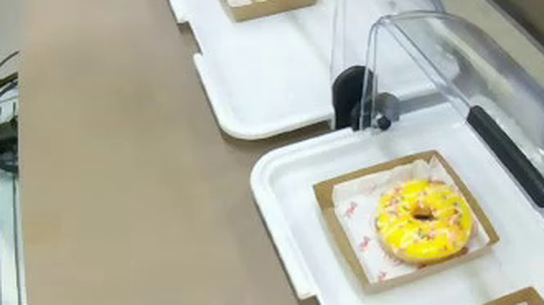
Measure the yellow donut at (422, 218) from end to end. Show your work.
Real size ≈ 9.0 cm
Endpoints: (376, 221), (470, 221)
Apparent size = 470 − 376 = 94 px
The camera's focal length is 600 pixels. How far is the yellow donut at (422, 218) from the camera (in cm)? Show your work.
Distance from the camera = focal length × real size / apparent size = 600 × 9.0 / 94 = 57.4 cm
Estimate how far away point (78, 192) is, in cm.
64.9
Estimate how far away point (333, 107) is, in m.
0.664
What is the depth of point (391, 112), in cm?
62.4
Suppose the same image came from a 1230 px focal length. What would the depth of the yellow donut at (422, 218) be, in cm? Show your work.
Distance from the camera = focal length × real size / apparent size = 1230 × 9.0 / 94 = 117.8 cm
